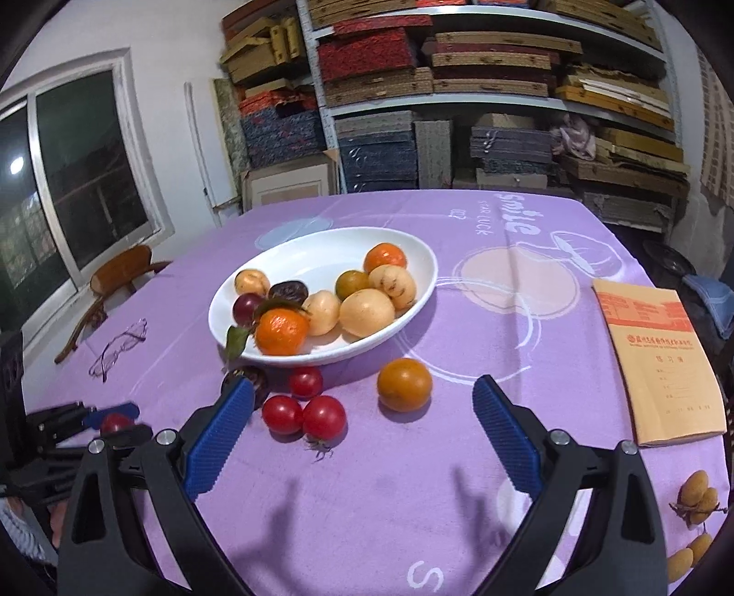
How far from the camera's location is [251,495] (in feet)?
0.49

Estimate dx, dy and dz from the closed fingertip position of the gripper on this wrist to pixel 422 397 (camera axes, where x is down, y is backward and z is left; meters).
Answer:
(0.027, -0.048, -0.039)

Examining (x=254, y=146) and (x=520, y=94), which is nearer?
(x=520, y=94)

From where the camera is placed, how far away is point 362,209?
0.60 metres

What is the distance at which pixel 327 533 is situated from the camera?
12.7cm

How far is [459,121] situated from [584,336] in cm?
134.5

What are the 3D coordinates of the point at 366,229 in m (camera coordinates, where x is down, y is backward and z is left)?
(-0.104, -0.393, -0.006)

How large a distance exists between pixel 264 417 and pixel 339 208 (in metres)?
0.54

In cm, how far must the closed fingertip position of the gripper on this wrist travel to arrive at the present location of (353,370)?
10.9

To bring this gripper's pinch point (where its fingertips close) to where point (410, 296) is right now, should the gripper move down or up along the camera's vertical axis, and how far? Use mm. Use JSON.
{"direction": "up", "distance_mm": 42}

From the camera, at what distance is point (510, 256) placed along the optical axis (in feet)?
1.13

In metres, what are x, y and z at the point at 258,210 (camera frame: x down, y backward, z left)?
(-0.283, -0.796, 0.318)

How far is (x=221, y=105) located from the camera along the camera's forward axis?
1251mm

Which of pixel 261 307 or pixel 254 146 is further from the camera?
pixel 254 146

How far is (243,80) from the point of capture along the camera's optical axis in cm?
123.9

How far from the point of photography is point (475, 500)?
13.0cm

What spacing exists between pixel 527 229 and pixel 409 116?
105.9 centimetres

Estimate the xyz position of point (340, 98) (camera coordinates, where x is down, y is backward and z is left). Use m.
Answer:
(-1.007, -1.127, 0.109)

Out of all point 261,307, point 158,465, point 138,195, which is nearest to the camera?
point 158,465

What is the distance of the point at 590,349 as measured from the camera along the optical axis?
19.5 centimetres

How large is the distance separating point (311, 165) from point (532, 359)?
1425mm

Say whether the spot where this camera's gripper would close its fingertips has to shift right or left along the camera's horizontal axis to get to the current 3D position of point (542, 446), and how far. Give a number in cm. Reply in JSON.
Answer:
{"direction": "right", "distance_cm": 5.1}

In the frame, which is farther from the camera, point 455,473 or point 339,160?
point 339,160

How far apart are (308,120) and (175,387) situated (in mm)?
1537

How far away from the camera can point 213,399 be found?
0.23 meters

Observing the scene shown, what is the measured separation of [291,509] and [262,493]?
0.03 metres

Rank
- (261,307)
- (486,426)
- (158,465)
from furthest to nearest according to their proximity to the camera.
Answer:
1. (261,307)
2. (486,426)
3. (158,465)
